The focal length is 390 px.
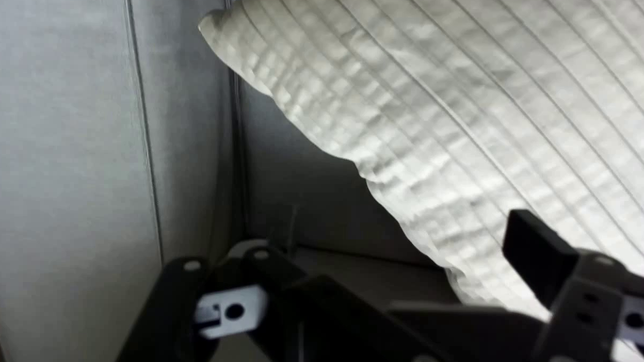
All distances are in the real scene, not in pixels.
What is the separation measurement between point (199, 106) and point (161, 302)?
0.313 meters

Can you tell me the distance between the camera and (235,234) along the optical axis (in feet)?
1.658

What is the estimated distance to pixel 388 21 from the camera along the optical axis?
0.214m

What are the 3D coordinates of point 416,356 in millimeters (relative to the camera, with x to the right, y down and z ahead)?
(17, 32, 70)

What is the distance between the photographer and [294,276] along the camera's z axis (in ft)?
0.332

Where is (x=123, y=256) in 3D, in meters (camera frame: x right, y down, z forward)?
(-0.190, 0.073, 0.374)

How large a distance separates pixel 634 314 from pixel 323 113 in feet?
0.580

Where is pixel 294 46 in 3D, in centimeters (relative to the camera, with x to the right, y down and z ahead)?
(-1.7, -8.1, 23.6)

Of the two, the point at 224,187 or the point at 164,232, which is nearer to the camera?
the point at 164,232

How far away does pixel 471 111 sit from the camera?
209mm

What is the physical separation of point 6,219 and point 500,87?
45.0 centimetres

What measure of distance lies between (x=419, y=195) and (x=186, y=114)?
0.773ft

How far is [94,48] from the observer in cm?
30.7

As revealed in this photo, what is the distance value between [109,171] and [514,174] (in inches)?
12.59

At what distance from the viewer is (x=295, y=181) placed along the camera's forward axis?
446mm

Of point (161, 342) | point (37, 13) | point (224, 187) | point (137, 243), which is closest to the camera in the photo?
point (161, 342)

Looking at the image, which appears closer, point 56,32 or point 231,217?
point 56,32

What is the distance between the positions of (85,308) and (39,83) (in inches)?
8.85

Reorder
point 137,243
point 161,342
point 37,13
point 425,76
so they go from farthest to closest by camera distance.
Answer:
point 137,243, point 37,13, point 425,76, point 161,342

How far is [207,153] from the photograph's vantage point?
40.6 centimetres

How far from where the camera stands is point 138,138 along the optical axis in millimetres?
335

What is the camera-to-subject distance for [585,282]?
0.099 metres

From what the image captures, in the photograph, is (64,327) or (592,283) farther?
(64,327)
